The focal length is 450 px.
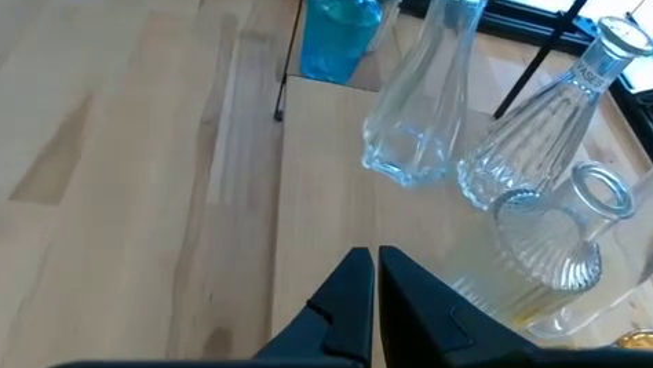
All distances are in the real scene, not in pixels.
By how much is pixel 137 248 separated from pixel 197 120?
12.9 cm

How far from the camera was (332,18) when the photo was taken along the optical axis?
1.307 ft

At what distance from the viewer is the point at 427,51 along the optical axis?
25.0 centimetres

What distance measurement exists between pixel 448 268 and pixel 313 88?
186mm

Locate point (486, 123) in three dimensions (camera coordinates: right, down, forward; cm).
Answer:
(14.5, -5.5, 40.5)

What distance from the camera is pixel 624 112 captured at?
57.6 centimetres

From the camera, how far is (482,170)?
12.72 inches

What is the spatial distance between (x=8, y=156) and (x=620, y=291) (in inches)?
15.67

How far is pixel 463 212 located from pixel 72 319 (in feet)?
0.874

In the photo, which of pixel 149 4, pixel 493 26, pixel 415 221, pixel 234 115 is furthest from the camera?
pixel 493 26

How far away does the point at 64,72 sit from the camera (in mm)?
378

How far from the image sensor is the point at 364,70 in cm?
48.8

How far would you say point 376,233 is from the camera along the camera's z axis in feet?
0.987

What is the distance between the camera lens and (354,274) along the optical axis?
0.087 metres

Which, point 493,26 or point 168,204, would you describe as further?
point 493,26

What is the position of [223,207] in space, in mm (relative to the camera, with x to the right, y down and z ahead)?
(-76, 18, 337)

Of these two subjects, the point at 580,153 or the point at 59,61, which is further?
the point at 580,153

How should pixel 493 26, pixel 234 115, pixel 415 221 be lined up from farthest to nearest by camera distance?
pixel 493 26 → pixel 234 115 → pixel 415 221

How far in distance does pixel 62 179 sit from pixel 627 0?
3.806 m

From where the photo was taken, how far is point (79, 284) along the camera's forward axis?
27.6 centimetres

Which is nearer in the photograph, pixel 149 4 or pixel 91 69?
pixel 91 69

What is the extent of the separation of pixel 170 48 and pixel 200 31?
44mm

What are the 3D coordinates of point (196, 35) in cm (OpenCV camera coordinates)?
(-12.9, -14.8, 45.1)
